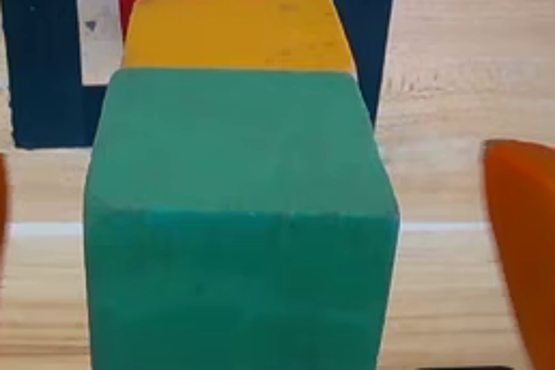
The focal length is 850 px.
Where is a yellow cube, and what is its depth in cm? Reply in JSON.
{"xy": [289, 29], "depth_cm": 15.5}
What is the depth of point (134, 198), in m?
0.110
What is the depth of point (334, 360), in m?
0.119
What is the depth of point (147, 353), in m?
0.118
